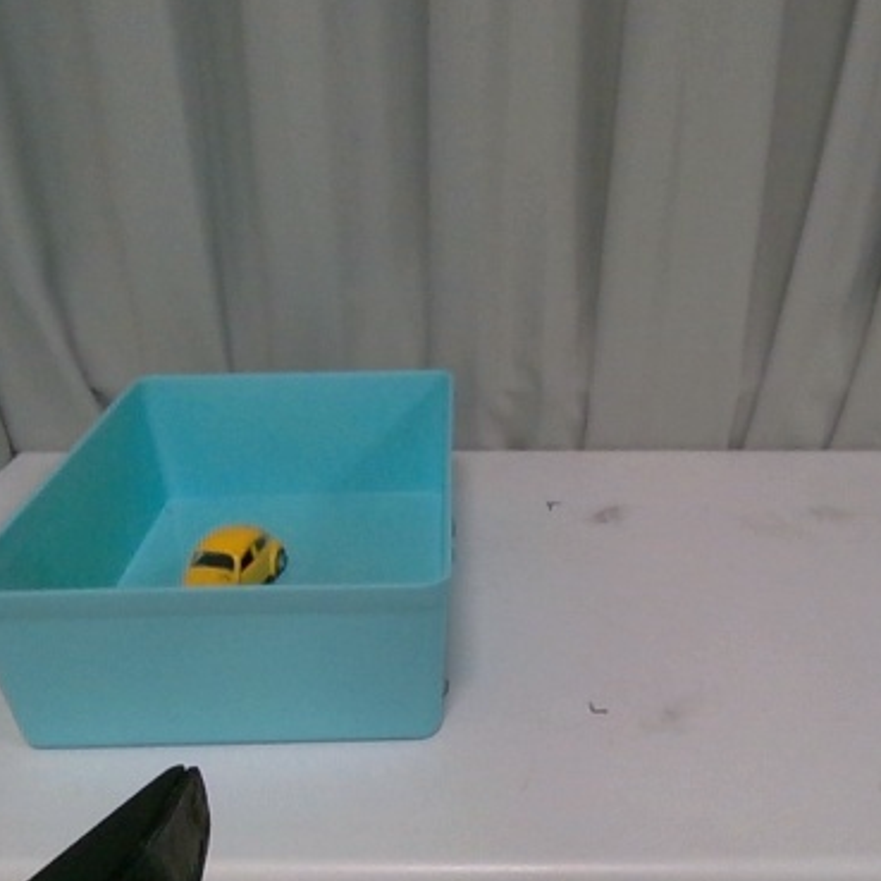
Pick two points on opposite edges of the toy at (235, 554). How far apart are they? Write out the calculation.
True size ≈ 6.1 cm
Endpoints: (191, 556), (284, 553)
Apparent size = √((284 - 191)² + (556 - 553)²) = 93 px
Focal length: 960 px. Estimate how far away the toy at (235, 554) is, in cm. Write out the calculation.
Distance from the camera = focal length · true size / apparent size = 960 · 6.1 / 93 = 63.0 cm
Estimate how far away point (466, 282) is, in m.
0.70
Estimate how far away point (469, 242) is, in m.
0.68
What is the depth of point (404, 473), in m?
0.74
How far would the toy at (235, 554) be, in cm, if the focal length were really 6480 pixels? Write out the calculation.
Distance from the camera = focal length · true size / apparent size = 6480 · 6.1 / 93 = 425.0 cm
